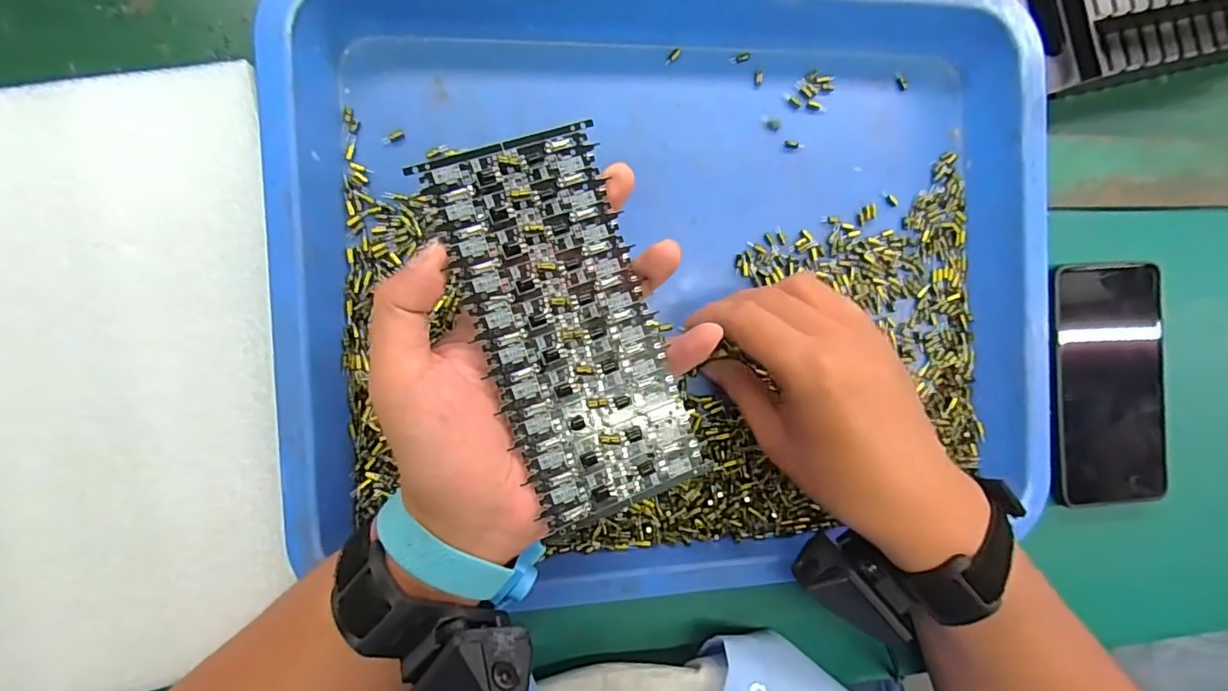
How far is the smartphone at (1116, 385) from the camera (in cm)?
37.3
